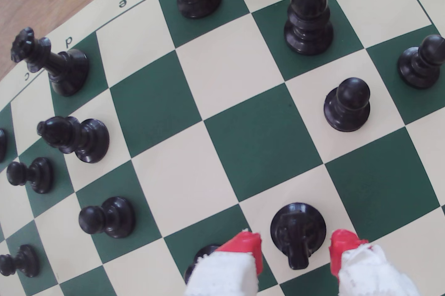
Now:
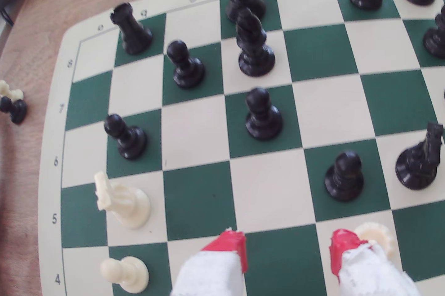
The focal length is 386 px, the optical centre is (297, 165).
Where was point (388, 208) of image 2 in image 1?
[280, 281]
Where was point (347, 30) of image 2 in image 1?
[184, 58]
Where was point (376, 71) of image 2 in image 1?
[229, 106]
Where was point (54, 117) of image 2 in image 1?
out of view
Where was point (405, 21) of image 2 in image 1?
[255, 13]
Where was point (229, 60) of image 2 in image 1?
hidden
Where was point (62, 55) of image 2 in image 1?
out of view
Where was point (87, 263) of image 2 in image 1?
out of view
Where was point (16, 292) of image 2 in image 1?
out of view
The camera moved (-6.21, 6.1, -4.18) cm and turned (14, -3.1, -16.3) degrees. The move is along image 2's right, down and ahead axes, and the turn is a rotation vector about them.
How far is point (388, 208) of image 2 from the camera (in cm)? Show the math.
In image 1: (280, 281)
Lens distortion: too large to triangulate
Depth by eye ≈ 18.1 cm
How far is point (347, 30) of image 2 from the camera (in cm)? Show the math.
In image 1: (184, 58)
Lens distortion: too large to triangulate
Depth by eye ≈ 21.5 cm
